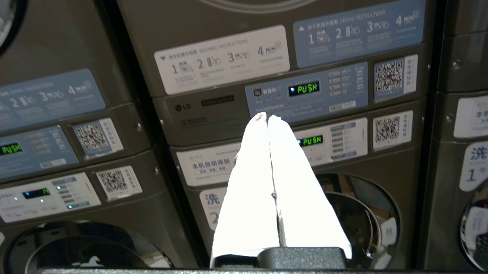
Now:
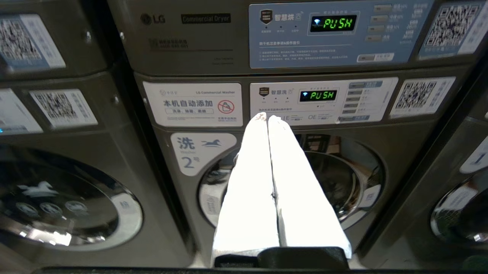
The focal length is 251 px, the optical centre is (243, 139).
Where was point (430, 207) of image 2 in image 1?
[455, 237]
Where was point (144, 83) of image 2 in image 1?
[177, 153]
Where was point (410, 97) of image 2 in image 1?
[384, 131]
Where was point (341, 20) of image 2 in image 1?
[309, 86]
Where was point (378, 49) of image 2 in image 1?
[342, 100]
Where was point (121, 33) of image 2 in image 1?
[161, 120]
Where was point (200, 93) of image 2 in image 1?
[219, 154]
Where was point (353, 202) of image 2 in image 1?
[376, 242]
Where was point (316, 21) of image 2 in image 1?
[292, 89]
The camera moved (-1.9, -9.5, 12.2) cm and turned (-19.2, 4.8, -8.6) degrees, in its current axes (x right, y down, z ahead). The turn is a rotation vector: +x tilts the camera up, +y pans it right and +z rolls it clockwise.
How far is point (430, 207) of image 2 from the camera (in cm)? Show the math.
Same point in image 1: (455, 237)
Lens distortion: small
Without the rotation = (455, 237) rotated by (19.2, -4.8, 8.6) degrees = (398, 170)
Shift in y = 170 - 207 = -37 px
Pixels from centre = 170 - 139 = 31 px
Depth = (focal length · move down - pixels from centre · move ahead) / shift = (251 · (-9.5) - 31 · 12.2) / (-37) = (-2384.5 - 378.2) / (-37) = -2762.7 / (-37) = 74.7 cm
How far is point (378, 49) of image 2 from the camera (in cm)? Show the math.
Same point in image 1: (342, 100)
Lens distortion: small
Without the rotation = (342, 100) rotated by (19.2, -4.8, 8.6) degrees = (339, 24)
Shift in x = 339 - 378 = -39 px
Pixels from centre = 339 - 243 = 96 px
Depth = (focal length · move right - pixels from centre · move ahead) / shift = (251 · (-1.9) - 96 · 12.2) / (-39) = (-476.9 - 1171.2) / (-39) = -1648.1 / (-39) = 42.3 cm
